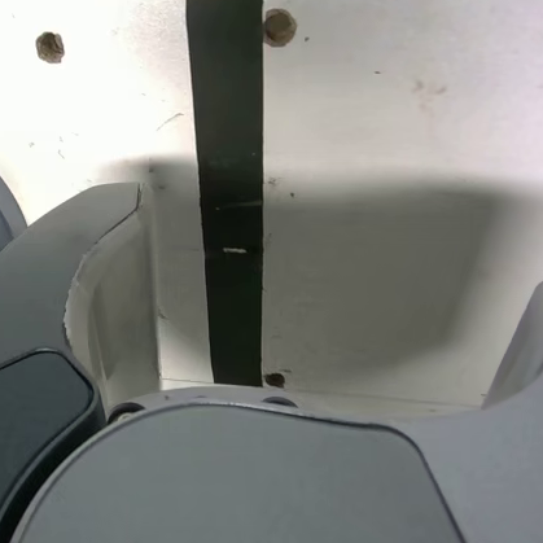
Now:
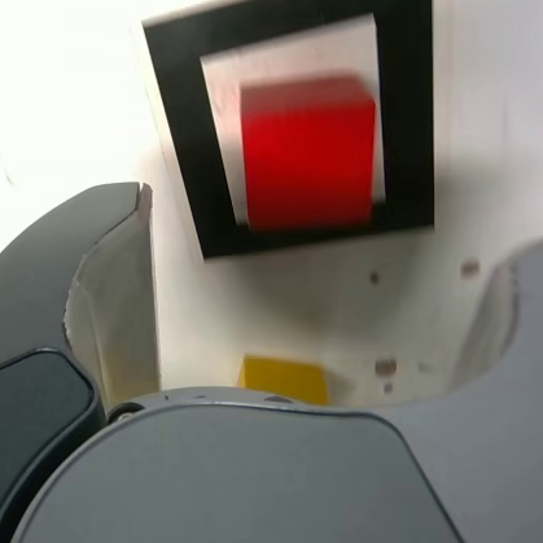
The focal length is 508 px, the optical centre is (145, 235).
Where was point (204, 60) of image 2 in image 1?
out of view
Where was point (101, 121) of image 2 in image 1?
out of view
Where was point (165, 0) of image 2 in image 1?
out of view
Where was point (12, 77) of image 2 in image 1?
out of view
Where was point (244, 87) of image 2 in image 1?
out of view
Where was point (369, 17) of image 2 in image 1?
out of view
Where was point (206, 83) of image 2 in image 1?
out of view
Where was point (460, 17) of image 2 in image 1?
out of view
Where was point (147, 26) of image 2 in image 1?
out of view
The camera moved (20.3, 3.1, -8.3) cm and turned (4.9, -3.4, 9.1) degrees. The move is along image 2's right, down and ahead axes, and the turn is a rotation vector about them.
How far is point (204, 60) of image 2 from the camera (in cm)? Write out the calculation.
In image 1: out of view, so can't triangulate
Depth by eye ≈ 18.9 cm
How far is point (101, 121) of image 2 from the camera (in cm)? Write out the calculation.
In image 1: out of view, so can't triangulate
Depth by eye ≈ 20.8 cm
